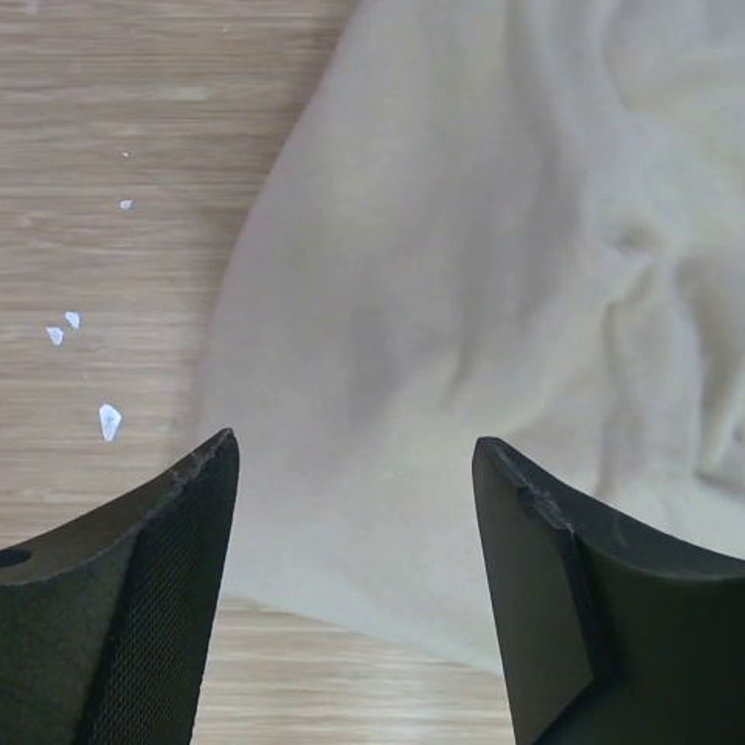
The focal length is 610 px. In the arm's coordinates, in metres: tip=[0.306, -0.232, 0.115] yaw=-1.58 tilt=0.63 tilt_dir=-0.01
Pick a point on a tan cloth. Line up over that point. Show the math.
Tan cloth: pixel (553, 225)
Where the gripper would land: (363, 362)
Offset right in the image ≈ 0.072 m
Offset up in the image ≈ 0.054 m
Image right, in the arm's axes = (cos(yaw), sin(yaw)) = (cos(-1.58), sin(-1.58)) = (-0.009, -1.000)
Image up, in the arm's axes = (-sin(yaw), cos(yaw)) = (1.000, -0.009)
Move = offset right × image right + offset up × image up = 0.072 × (-0.009, -1.000) + 0.054 × (1.000, -0.009) = (0.053, -0.072) m
Goal = tip + move = (0.306, -0.232) + (0.053, -0.072) = (0.359, -0.304) m
Length of the move = √(0.053² + (-0.072)²) = 0.089 m
Lined up already (within 0.02 m)? 0.089 ≥ 0.02, so no
